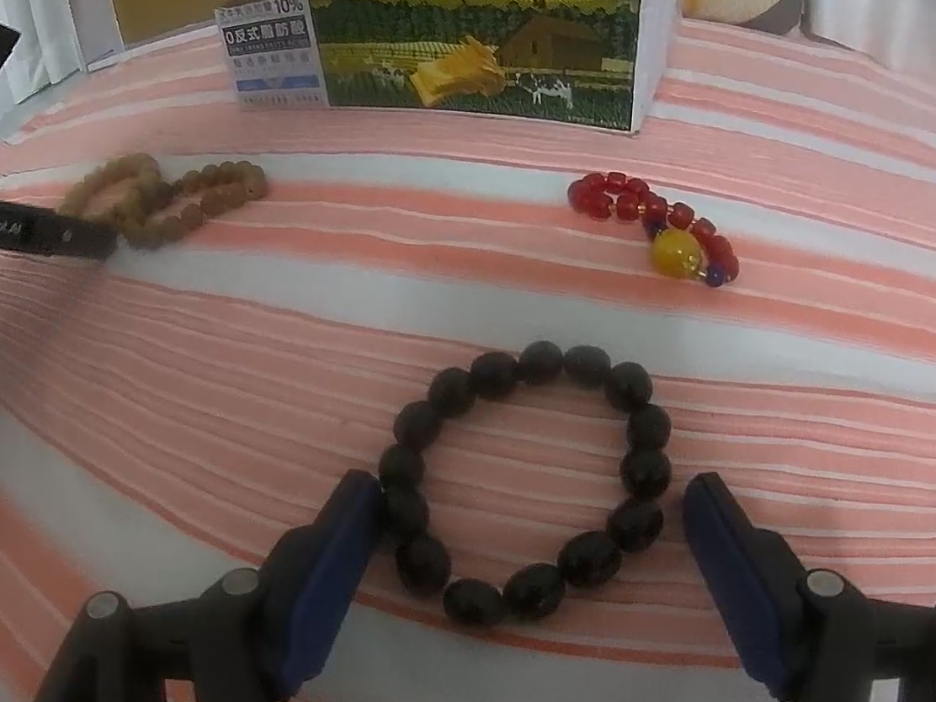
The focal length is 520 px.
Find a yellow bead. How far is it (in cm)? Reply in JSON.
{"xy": [675, 252], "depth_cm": 16.9}
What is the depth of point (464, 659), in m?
0.09
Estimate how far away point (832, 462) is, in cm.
12.4
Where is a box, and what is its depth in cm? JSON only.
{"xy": [554, 24], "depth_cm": 21.3}
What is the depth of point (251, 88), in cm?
28.3
